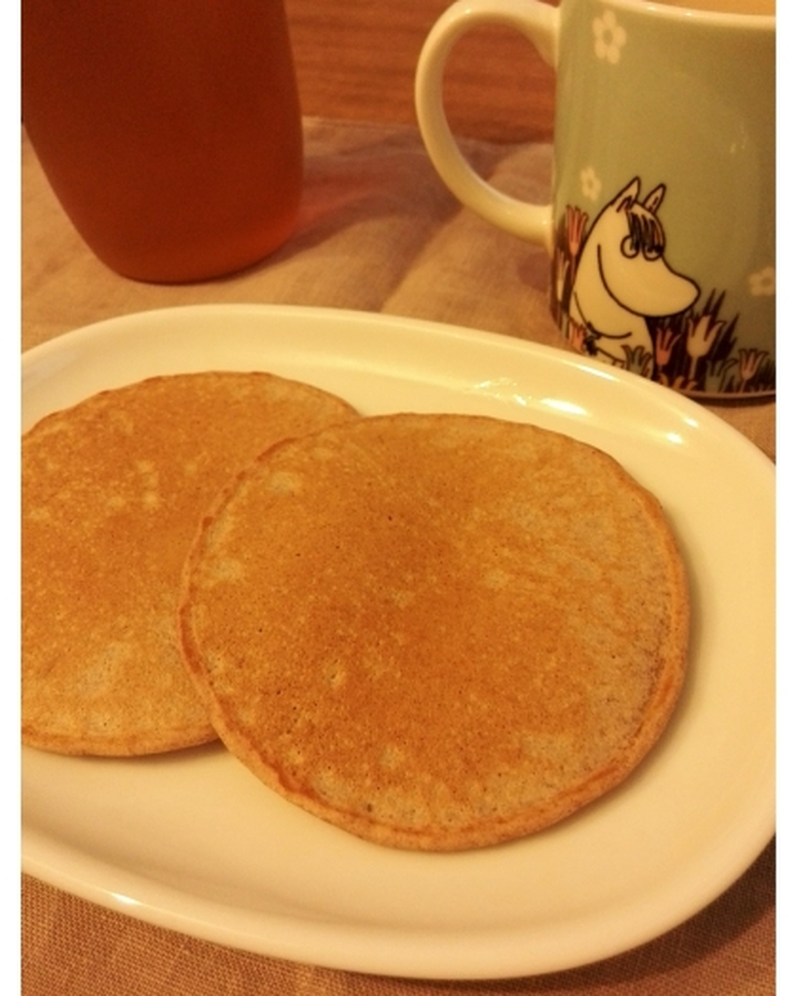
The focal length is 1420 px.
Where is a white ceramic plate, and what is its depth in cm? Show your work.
Location: (410, 898)
Endpoints: (86, 898), (769, 482)
Span in the image = √((769 - 86)² + (898 - 482)²) = 800 px
Actual span ≈ 16.8 cm
Depth = focal length × actual span / span in the image = 1420 × 16.8 / 800 = 29.8 cm
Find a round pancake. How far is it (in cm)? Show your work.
Location: (435, 627)
Endpoints: (181, 611), (685, 638)
Span in the image = √((685 - 181)² + (638 - 611)²) = 505 px
Actual span ≈ 11.2 cm
Depth = focal length × actual span / span in the image = 1420 × 11.2 / 505 = 31.5 cm
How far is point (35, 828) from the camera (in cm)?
29.3
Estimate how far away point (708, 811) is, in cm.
29.0
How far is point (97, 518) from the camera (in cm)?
34.8
